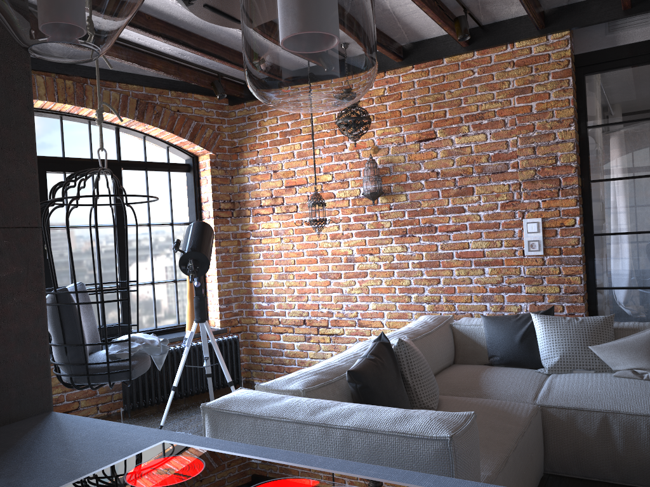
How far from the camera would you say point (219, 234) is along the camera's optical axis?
5156mm

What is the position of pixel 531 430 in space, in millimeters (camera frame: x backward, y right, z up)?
(-2627, 964, -855)

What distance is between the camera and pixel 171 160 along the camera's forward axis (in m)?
41.5

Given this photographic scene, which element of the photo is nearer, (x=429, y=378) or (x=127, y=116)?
(x=429, y=378)

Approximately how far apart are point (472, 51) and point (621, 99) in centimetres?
106

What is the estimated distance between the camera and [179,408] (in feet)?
14.7

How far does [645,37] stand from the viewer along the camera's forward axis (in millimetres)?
3698

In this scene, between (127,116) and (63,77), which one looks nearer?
(63,77)

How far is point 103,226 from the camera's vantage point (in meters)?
4.72

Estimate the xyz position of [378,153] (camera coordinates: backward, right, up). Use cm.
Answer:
(-451, 43, 75)

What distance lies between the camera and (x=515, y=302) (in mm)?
4021

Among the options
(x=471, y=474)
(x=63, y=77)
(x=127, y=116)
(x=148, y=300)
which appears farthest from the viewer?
(x=148, y=300)

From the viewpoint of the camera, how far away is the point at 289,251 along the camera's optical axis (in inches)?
196

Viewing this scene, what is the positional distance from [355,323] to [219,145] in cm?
205

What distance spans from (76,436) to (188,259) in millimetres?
2694

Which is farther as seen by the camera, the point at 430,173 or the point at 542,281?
the point at 430,173

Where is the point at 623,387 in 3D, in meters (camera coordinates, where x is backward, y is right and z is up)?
(-2.90, 1.53, -0.72)

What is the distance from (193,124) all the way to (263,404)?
3437 millimetres

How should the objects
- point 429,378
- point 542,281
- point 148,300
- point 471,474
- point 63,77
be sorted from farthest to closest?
point 148,300
point 63,77
point 542,281
point 429,378
point 471,474

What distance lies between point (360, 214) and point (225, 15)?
2580 millimetres

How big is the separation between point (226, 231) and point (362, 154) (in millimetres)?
1490

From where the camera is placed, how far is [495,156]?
4046 mm

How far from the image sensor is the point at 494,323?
366 cm
